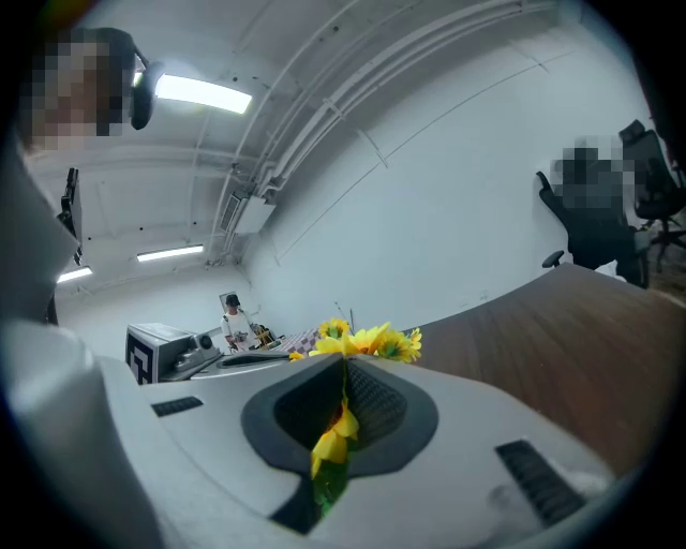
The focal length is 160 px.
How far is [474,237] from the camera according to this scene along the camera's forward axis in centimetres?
124.1

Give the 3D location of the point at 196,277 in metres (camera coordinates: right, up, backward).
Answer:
(-3.615, -0.163, -3.160)

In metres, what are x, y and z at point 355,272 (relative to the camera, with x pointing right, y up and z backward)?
(0.151, -0.030, -2.098)

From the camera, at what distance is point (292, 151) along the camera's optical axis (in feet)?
5.141

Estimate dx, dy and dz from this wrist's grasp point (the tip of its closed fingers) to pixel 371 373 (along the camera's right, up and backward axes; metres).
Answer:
(0.023, -0.007, 0.023)

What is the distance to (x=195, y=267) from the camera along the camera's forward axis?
10.506 feet

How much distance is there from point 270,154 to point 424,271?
2485mm

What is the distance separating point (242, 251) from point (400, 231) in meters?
3.948

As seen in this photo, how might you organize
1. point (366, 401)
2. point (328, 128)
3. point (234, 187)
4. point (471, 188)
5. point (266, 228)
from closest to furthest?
point (366, 401) < point (471, 188) < point (328, 128) < point (234, 187) < point (266, 228)

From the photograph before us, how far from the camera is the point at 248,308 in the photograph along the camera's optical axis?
385.0 cm

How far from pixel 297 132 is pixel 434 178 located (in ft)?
6.480

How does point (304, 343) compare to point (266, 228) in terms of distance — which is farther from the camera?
point (266, 228)

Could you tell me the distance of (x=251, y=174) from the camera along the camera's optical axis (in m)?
2.021

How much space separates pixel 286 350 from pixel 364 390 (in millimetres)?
1588

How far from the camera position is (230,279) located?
378.5 centimetres

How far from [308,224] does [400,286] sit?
1617 millimetres

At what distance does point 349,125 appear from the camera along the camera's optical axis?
165.7 centimetres

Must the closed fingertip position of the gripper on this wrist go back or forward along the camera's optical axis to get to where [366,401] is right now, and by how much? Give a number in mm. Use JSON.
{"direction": "back", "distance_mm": 25}

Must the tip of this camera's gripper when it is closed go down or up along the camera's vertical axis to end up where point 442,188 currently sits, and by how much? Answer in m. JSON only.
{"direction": "up", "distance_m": 0.841}

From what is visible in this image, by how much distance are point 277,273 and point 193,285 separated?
226.8cm

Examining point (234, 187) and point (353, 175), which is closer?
point (353, 175)

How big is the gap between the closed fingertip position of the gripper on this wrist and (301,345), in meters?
1.639

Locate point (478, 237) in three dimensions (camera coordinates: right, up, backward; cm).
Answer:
(123.8, 30.4, -121.6)

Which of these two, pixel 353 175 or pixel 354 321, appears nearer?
pixel 353 175

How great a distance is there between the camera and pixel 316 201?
7.281 ft

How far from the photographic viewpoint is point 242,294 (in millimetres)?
3878

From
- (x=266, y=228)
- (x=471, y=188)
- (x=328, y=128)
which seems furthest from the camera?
(x=266, y=228)
